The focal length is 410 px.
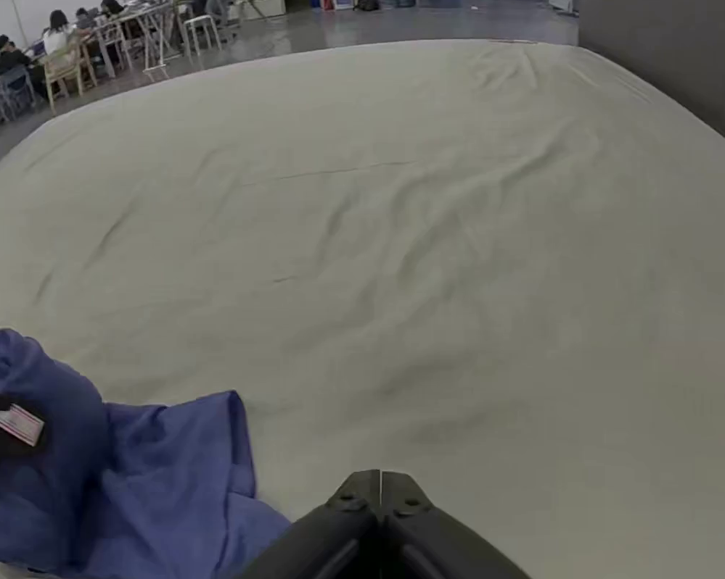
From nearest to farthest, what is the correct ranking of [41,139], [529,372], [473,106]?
[529,372] < [473,106] < [41,139]

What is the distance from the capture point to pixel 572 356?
0.309m

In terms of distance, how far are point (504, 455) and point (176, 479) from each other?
237 millimetres

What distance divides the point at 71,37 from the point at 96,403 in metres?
5.698

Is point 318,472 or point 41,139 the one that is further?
point 41,139

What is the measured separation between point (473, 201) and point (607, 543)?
0.382 metres

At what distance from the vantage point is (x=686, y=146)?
1.865 ft

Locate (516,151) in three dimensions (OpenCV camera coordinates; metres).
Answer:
(0.223, -0.204, 0.558)

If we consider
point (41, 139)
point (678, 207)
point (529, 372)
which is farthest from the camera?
point (41, 139)

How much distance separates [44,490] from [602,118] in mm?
913

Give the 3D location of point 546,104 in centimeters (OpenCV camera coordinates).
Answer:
(34.8, -36.0, 69.3)

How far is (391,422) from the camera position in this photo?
0.947 feet

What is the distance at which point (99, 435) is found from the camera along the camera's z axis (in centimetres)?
26.6

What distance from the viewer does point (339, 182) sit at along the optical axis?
1.737ft

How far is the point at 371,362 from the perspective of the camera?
1.075 feet

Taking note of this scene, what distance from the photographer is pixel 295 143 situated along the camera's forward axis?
24.98 inches

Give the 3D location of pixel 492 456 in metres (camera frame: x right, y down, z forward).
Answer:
(0.090, 0.116, 0.261)

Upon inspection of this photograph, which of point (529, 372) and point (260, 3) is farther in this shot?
point (260, 3)

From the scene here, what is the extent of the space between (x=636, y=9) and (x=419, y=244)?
1.016m

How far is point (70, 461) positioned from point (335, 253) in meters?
0.310

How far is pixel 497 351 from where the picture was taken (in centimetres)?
32.1

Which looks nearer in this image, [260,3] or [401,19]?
[401,19]

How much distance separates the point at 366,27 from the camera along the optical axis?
4.356 meters
